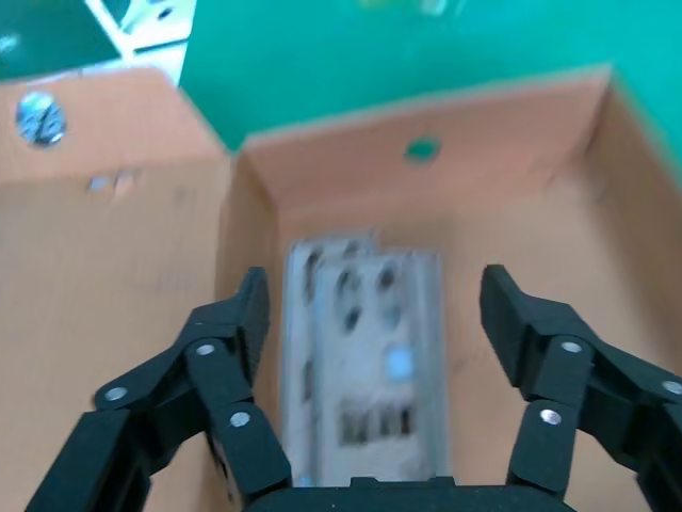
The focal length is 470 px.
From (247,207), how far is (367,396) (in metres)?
0.106

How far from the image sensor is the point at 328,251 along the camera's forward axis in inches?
9.38

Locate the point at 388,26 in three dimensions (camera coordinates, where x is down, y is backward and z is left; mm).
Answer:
(-173, -349, -36)

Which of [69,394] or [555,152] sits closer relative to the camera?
[69,394]

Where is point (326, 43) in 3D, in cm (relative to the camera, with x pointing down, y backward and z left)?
(-16.1, -35.1, 1.1)

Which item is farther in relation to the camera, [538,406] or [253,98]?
[253,98]

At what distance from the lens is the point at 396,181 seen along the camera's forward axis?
0.826 feet

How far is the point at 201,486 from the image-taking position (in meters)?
0.152

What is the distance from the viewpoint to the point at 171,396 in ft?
0.344

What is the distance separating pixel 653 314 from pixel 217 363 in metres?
0.188

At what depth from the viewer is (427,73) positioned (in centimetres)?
31.3

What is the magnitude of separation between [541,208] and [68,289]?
8.88 inches

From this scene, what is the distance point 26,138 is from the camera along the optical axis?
0.225 metres

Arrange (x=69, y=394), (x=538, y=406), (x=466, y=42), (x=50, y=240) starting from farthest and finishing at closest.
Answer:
(x=466, y=42) → (x=50, y=240) → (x=69, y=394) → (x=538, y=406)

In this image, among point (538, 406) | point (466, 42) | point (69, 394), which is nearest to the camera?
point (538, 406)

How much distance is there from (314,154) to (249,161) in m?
0.033

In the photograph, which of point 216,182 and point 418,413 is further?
point 216,182

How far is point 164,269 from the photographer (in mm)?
196

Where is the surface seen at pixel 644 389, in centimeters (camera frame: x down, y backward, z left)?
(2.8, -9.7, -6.4)

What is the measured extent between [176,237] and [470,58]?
23.1 centimetres

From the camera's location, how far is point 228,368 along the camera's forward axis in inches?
4.17

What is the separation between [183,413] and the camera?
0.107 metres
